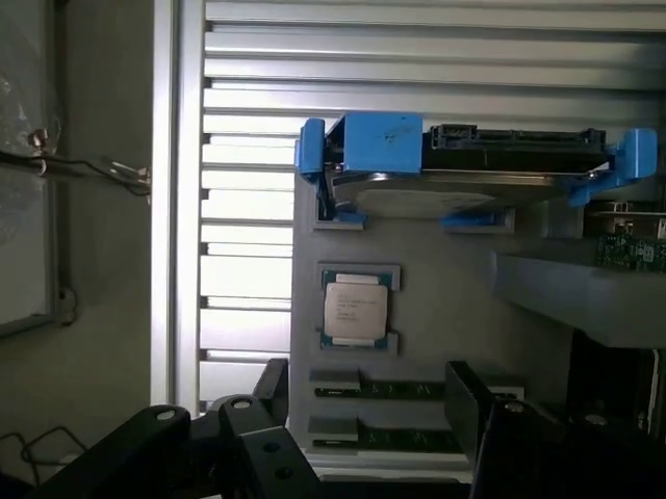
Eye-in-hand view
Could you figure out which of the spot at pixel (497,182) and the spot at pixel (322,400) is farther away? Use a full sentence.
From the camera's viewpoint, the farther of the spot at pixel (497,182) and the spot at pixel (322,400) is the spot at pixel (322,400).
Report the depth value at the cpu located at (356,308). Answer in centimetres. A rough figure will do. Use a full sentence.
The depth at the cpu located at (356,308) is 28 cm.
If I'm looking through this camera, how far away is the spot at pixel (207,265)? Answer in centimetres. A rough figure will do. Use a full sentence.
From where the picture was taken, the spot at pixel (207,265) is about 30 cm away.
